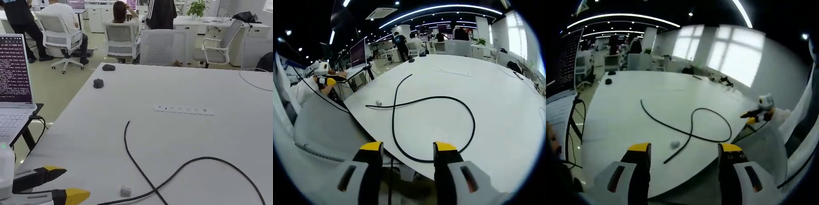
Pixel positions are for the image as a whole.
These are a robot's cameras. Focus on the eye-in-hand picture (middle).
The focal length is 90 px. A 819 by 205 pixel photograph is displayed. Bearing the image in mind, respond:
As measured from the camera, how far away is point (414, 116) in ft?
1.045

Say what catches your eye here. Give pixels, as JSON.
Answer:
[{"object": "cable", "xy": [443, 97]}]

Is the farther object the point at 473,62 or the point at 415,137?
the point at 473,62

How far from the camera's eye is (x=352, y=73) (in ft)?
1.931

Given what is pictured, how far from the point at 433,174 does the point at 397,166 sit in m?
0.100

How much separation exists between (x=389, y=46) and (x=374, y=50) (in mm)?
1009

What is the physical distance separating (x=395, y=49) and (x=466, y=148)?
430.4 centimetres

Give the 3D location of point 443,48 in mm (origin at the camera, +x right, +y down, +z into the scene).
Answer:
(849, -1357, 1828)

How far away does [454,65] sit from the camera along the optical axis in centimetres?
62.8

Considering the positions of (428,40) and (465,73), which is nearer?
(465,73)

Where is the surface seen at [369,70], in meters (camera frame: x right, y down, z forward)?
(-0.391, -0.315, 0.777)

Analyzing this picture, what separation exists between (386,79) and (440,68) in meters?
0.416

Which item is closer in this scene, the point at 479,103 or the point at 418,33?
the point at 479,103

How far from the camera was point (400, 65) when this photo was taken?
2.874 ft

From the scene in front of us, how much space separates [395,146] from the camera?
0.242 metres

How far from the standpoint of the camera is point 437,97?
1.210ft

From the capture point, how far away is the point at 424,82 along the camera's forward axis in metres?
0.496

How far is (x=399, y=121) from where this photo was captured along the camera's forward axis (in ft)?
1.042
